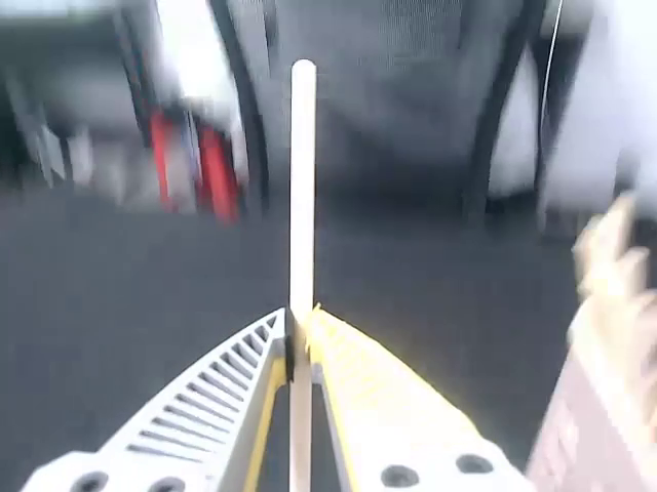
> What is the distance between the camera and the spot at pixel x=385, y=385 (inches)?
approximately 3.8 in
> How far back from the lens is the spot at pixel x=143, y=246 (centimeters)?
approximately 43.7 cm
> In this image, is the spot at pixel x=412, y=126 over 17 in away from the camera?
yes
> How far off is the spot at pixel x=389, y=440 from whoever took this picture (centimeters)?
approximately 8.2 cm
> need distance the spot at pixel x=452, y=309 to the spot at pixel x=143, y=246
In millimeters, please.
approximately 282 mm
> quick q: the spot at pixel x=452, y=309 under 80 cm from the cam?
yes
